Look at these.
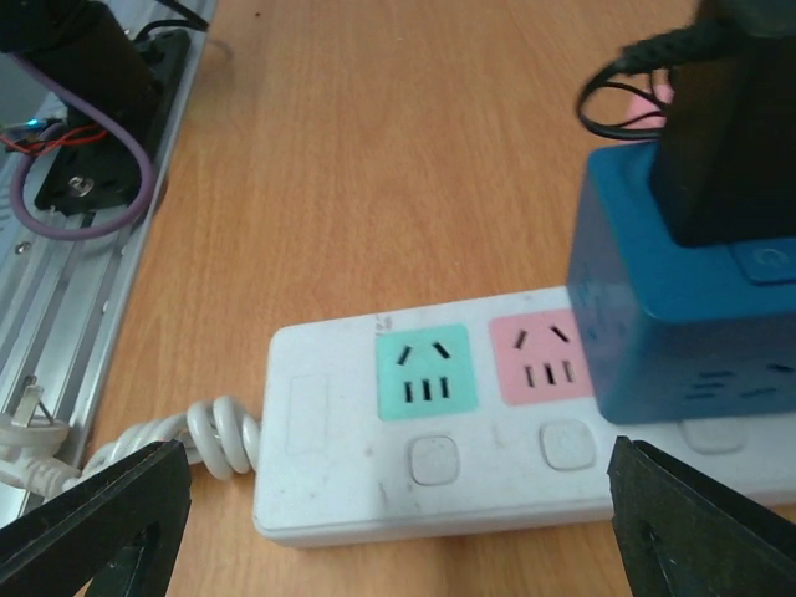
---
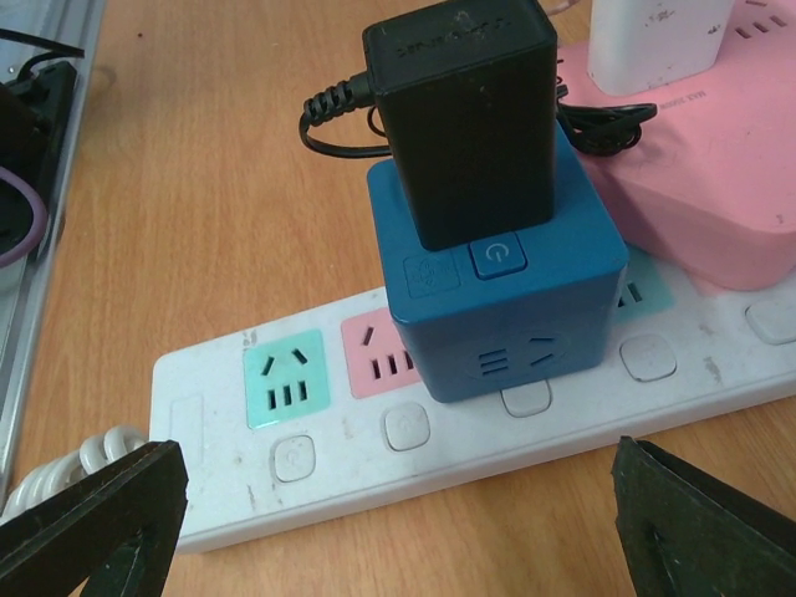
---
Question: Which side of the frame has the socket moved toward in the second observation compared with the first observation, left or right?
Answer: left

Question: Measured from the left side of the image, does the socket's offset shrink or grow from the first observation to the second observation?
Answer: shrink

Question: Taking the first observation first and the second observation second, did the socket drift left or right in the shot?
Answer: left

